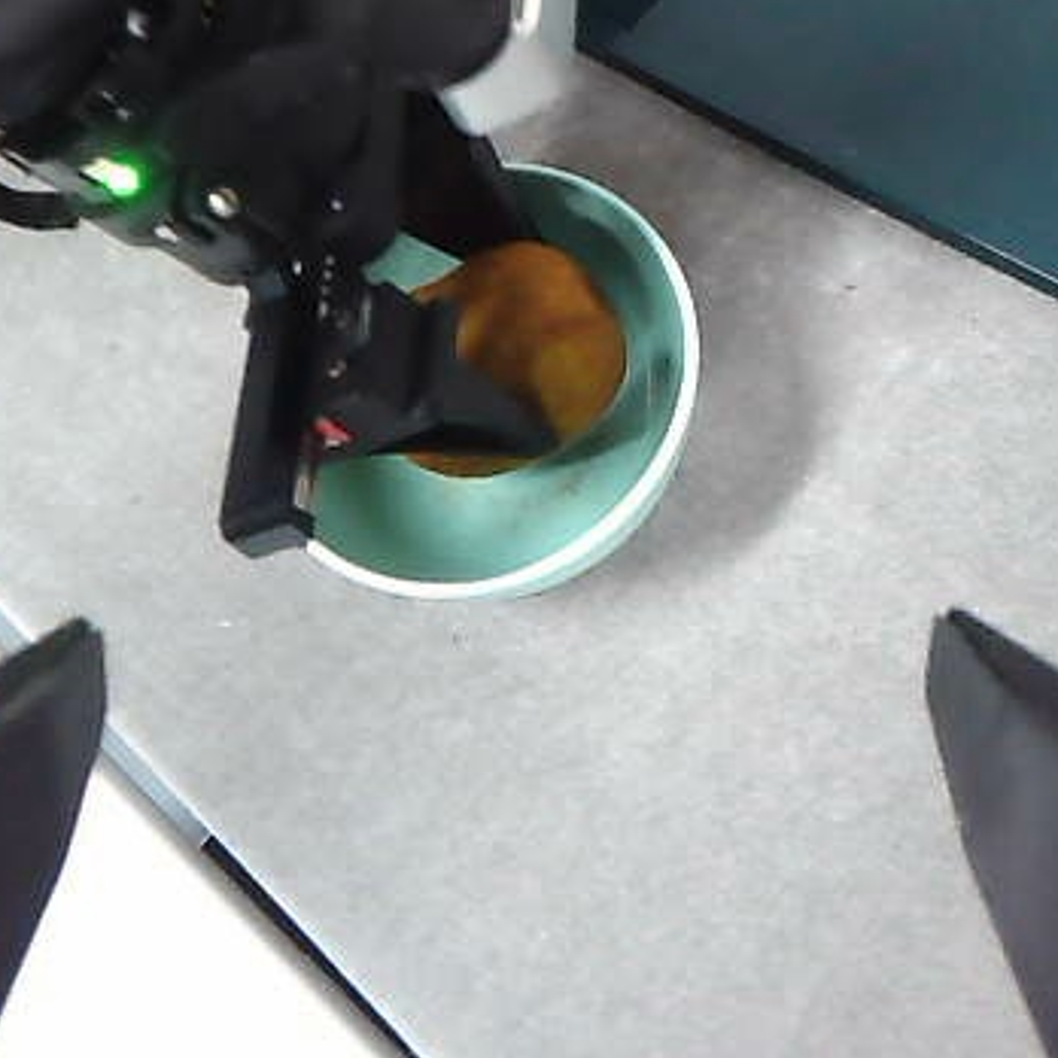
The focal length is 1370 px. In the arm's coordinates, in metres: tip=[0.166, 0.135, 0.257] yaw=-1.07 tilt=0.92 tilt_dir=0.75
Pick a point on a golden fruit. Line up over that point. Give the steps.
Golden fruit: at (521, 345)
Going straight down, the gripper lands at: (819, 933)
Error right in the image ≈ -0.051 m
Error up in the image ≈ 0.125 m
Image right, in the arm's axes = (cos(yaw), sin(yaw)) = (cos(-1.07), sin(-1.07)) = (0.480, -0.877)
Image up, in the arm's axes = (-sin(yaw), cos(yaw)) = (0.877, 0.480)
Move = error right × image right + error up × image up = -0.051 × (0.480, -0.877) + 0.125 × (0.877, 0.480) = (0.085, 0.105) m
Target = tip + move = (0.166, 0.135) + (0.085, 0.105) = (0.251, 0.240) m
Length of the move = √(0.085² + 0.105²) = 0.135 m
Already lined up (within 0.02 m)? 0.135 ≥ 0.02, so no
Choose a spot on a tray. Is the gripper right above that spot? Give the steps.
Tray: at (980, 4)
Going straight down, the gripper lands at: (819, 933)
Error right in the image ≈ 0.073 m
Error up in the image ≈ 0.250 m
Image right, in the arm's axes = (cos(yaw), sin(yaw)) = (cos(-1.07), sin(-1.07)) = (0.480, -0.877)
Image up, in the arm's axes = (-sin(yaw), cos(yaw)) = (0.877, 0.480)
Move = error right × image right + error up × image up = 0.073 × (0.480, -0.877) + 0.250 × (0.877, 0.480) = (0.254, 0.056) m
Target = tip + move = (0.166, 0.135) + (0.254, 0.056) = (0.420, 0.191) m
Length of the move = √(0.254² + 0.056²) = 0.260 m
Lined up (within 0.02 m)? 0.260 ≥ 0.02, so no
